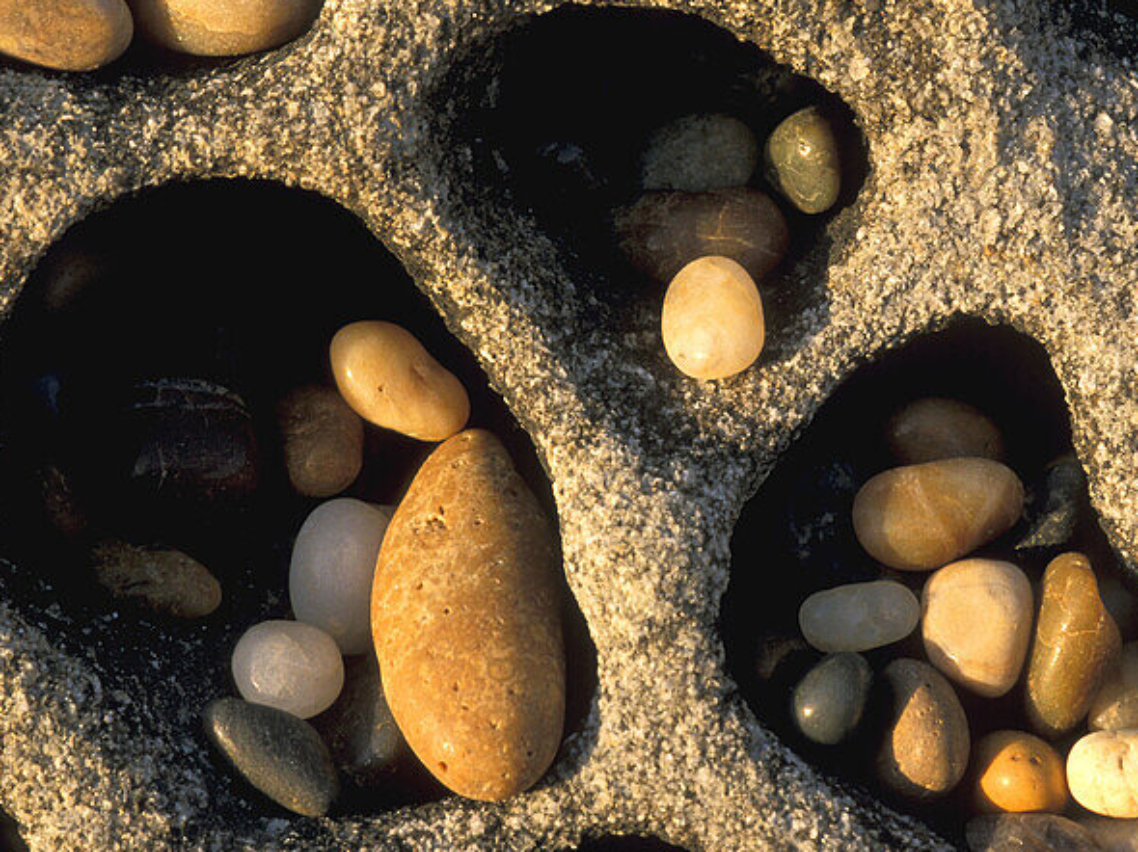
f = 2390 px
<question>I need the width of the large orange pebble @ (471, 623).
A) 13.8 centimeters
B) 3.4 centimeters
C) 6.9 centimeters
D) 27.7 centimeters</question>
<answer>B</answer>
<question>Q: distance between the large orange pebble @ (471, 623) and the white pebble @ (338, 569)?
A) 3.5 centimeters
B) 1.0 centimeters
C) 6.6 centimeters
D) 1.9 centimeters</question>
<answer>A</answer>
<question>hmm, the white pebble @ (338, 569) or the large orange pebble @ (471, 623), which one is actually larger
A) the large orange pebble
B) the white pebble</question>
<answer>A</answer>
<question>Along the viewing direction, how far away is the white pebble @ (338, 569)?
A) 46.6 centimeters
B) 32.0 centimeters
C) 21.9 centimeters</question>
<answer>A</answer>
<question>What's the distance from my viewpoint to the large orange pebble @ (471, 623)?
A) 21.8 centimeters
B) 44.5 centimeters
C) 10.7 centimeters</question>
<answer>B</answer>
